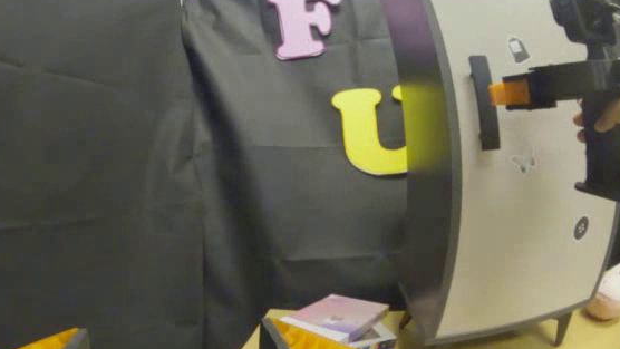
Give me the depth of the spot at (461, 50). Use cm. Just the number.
52.5

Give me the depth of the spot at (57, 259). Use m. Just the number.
0.629

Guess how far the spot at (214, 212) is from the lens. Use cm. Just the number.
118.7

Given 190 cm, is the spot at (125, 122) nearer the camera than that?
Yes

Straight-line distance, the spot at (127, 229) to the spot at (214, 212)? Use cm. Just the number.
35.4

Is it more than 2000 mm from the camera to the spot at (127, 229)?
No

